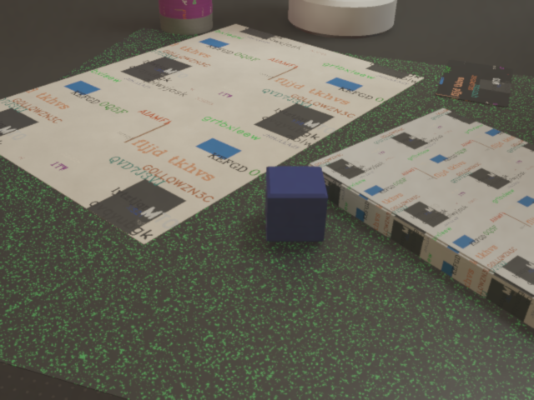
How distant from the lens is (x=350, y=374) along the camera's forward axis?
8.81 inches

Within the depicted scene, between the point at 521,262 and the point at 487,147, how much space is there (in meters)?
0.109

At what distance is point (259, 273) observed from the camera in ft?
0.891

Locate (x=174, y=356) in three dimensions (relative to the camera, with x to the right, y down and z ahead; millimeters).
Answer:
(-36, 62, 229)

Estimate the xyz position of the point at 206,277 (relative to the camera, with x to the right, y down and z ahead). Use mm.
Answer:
(-28, 36, 268)

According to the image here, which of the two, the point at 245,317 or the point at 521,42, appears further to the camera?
the point at 521,42

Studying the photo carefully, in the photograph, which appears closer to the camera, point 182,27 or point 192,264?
point 192,264

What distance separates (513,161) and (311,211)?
0.136 meters

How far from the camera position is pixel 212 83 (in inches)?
18.09

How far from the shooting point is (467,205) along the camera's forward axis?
0.296m

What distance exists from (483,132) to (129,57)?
30.1 centimetres

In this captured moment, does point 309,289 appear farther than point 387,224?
No

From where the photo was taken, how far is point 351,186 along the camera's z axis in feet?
1.015

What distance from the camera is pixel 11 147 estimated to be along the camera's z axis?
36.7 cm

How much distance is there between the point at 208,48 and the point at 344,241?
29.6cm

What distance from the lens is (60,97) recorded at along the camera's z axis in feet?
1.412

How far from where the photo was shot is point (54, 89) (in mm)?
443
